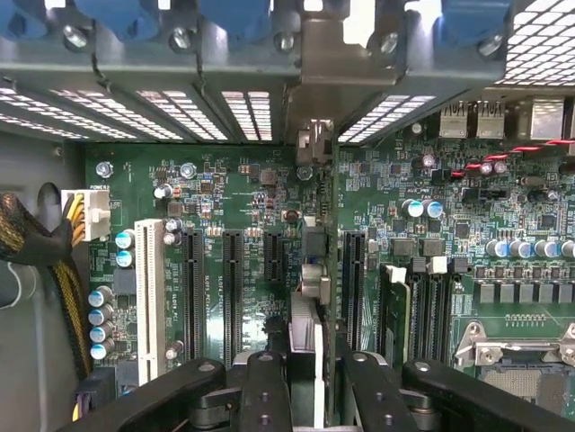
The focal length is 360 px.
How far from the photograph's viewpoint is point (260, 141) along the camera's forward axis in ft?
0.56

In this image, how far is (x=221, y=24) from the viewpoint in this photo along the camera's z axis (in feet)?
0.20

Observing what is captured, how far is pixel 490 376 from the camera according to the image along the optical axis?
0.19m

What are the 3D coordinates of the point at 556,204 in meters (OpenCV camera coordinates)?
(0.142, -0.008, 0.183)

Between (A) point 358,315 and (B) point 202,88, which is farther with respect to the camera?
(A) point 358,315

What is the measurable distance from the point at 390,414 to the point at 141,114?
0.11 m

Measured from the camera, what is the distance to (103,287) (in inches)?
7.09

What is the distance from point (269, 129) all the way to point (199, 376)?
0.294ft

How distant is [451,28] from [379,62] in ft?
0.05

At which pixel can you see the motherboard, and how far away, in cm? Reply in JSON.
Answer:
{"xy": [243, 206], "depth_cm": 17.9}

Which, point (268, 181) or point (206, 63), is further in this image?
point (268, 181)

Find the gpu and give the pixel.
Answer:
[312,296]

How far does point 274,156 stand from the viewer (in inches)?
7.01

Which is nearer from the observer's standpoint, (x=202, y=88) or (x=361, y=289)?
(x=202, y=88)

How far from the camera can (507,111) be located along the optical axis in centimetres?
16.3

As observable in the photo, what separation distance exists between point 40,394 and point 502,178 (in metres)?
0.24

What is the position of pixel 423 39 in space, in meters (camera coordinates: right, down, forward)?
(0.027, -0.036, 0.069)

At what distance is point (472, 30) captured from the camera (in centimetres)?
6.3

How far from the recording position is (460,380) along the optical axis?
9.6cm
